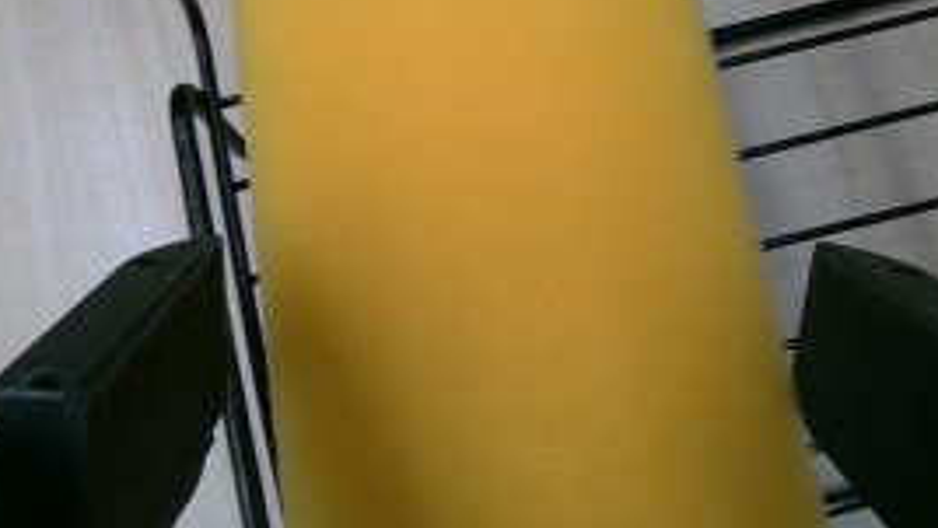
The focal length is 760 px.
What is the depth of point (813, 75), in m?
0.18
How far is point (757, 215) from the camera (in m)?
0.17
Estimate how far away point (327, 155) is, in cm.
10.7
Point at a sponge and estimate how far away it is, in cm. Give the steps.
Pixel: (519, 239)
Opposite edges: (267, 315), (757, 257)
Apparent size = √((757 - 267)² + (315 - 257)²) = 493 px
Actual size ≈ 6.7 cm
Distance = focal length · actual size / apparent size = 760 · 6.7 / 493 = 10.3 cm
